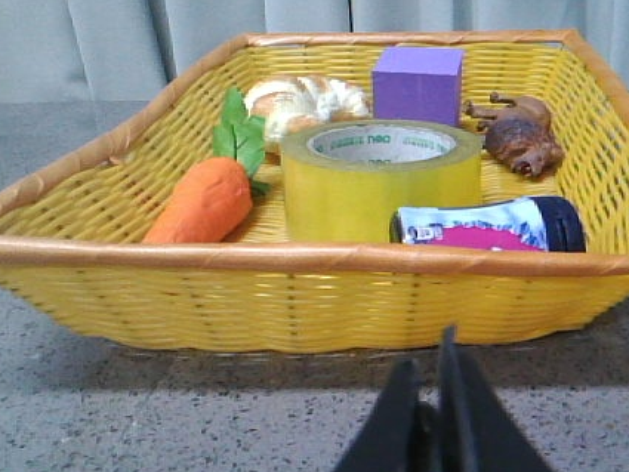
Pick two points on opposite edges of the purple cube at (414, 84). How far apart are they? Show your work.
Actual size ~ 6.2 cm
Edge pixels: (371, 83), (460, 87)
Size in the image = sqrt((460 - 371)**2 + (87 - 83)**2) = 89 px
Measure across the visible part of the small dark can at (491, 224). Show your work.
Actual size ~ 8.0 cm
Edge pixels: (392, 224), (582, 224)
Size in the image = 582 - 392 = 190 px
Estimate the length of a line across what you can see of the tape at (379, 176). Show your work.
Actual size ~ 10.4 cm
Edge pixels: (281, 180), (480, 180)
Size in the image = 480 - 281 = 199 px
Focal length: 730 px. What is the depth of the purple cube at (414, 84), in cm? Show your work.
Distance from the camera = focal length * actual size / size in the image = 730 * 6.2 / 89 = 50.9 cm
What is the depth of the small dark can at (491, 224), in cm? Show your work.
Distance from the camera = focal length * actual size / size in the image = 730 * 8.0 / 190 = 30.7 cm
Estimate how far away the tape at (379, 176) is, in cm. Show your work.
Distance from the camera = focal length * actual size / size in the image = 730 * 10.4 / 199 = 38.2 cm
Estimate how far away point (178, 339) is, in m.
0.299
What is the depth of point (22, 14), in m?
0.751
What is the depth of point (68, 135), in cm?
65.6
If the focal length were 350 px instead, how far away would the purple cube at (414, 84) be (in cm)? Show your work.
Distance from the camera = focal length * actual size / size in the image = 350 * 6.2 / 89 = 24.4 cm
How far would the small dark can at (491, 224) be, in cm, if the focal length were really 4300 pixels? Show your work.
Distance from the camera = focal length * actual size / size in the image = 4300 * 8.0 / 190 = 181.1 cm
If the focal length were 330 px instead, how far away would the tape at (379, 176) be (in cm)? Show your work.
Distance from the camera = focal length * actual size / size in the image = 330 * 10.4 / 199 = 17.2 cm
